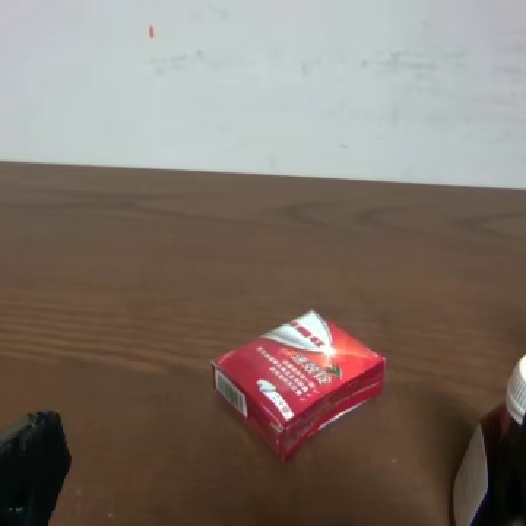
From where the picture was taken, the small red box is about 27.8 cm away.
The true width of the small red box is 8.6 cm.
